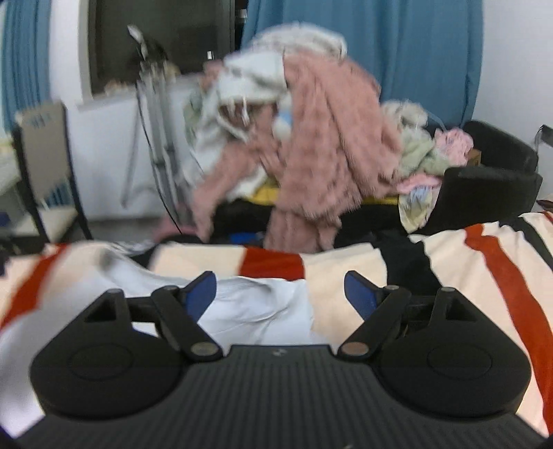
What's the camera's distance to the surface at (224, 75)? The surface at (224, 75) is at a depth of 0.809 m.
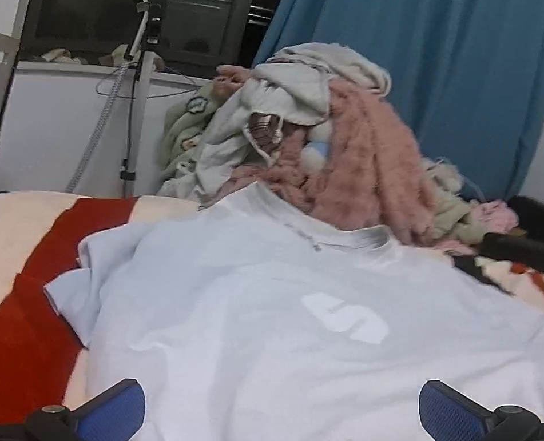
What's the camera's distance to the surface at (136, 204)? The surface at (136, 204) is at a depth of 0.587 m.
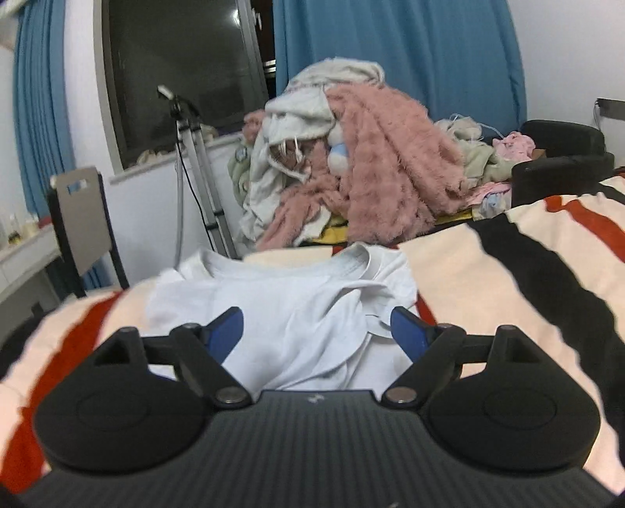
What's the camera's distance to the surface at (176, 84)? The surface at (176, 84) is at a depth of 1.280 m.
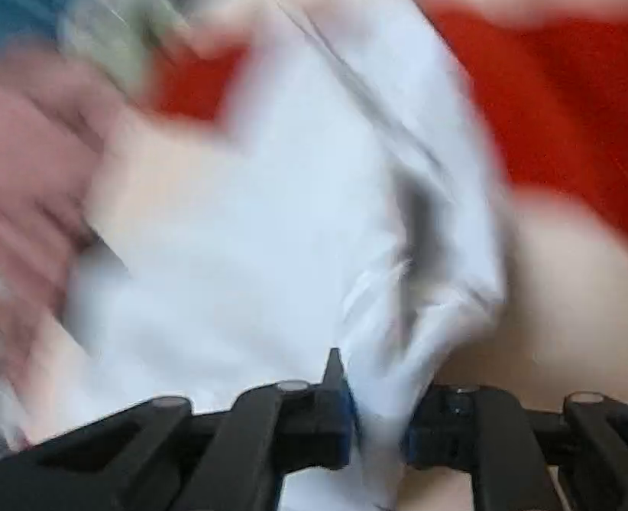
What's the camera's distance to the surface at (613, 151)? The surface at (613, 151) is at a depth of 0.134 m.
